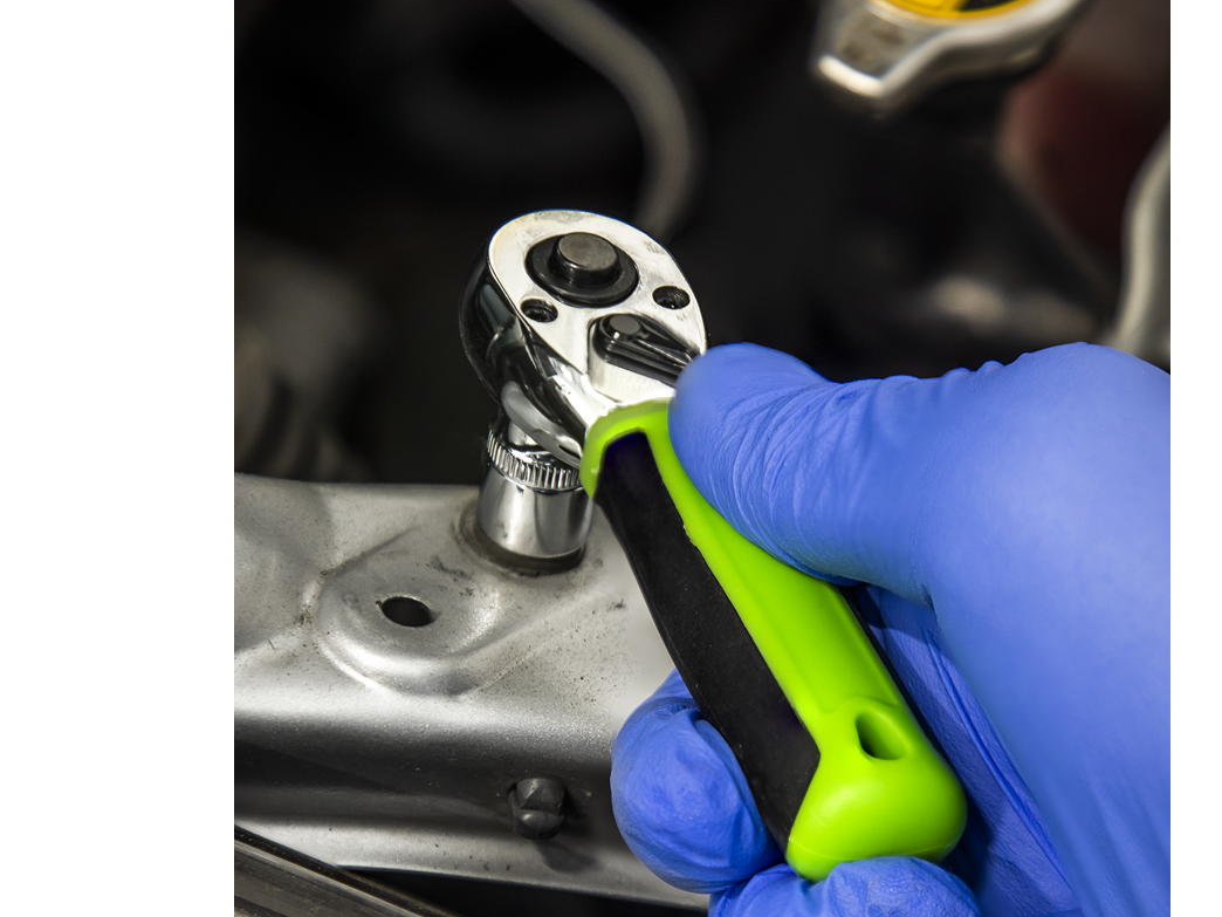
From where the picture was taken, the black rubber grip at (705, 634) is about 0.28 m away.
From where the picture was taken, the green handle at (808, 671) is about 0.27 m away.
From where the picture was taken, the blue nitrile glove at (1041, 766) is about 0.25 m away.
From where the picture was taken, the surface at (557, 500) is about 0.34 m away.
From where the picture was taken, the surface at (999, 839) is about 0.30 m away.
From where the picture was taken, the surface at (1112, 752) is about 0.24 m away.
